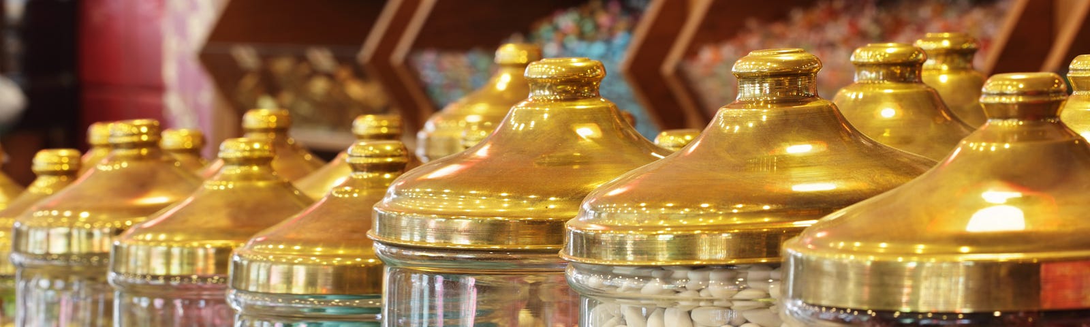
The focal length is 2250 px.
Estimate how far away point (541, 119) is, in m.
0.973
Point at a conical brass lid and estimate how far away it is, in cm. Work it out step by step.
Pixel: (740, 177)
Edges: (564, 255), (855, 131)
Size in the image = sqrt((855 - 564)^2 + (255 - 131)^2) = 316 px
True size: about 11.8 cm
Depth = focal length * true size / size in the image = 2250 * 11.8 / 316 = 84.0 cm
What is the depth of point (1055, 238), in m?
0.707
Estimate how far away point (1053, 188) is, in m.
0.727
